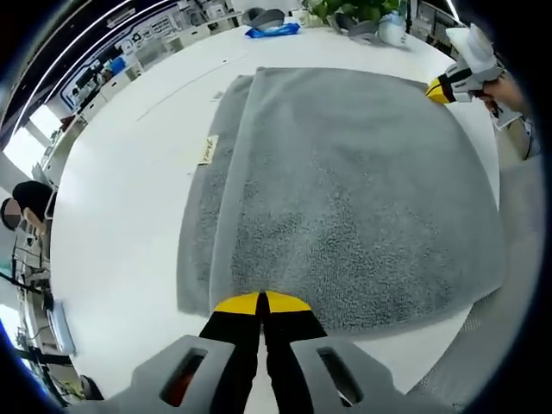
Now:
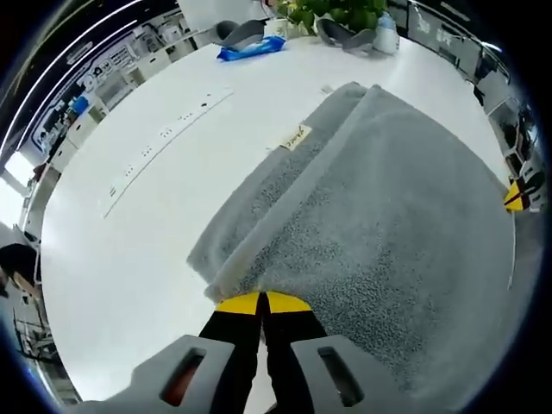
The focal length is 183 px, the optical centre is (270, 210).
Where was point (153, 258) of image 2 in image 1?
[164, 129]
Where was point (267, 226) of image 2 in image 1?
[234, 101]
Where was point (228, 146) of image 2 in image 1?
[231, 78]
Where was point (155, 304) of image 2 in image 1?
[154, 152]
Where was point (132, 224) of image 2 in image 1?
[157, 118]
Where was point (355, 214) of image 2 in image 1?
[287, 97]
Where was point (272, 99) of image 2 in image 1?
[269, 59]
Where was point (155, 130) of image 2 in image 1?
[187, 75]
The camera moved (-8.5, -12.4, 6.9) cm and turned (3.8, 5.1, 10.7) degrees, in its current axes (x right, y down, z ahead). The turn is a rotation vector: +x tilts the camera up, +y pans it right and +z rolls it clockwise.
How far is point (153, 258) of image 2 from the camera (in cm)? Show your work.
Match in image 1: (164, 129)
Lens distortion: too large to triangulate
Depth by eye ≈ 15.1 cm
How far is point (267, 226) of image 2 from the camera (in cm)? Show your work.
Match in image 1: (234, 101)
Lens distortion: too large to triangulate
Depth by eye ≈ 13.4 cm
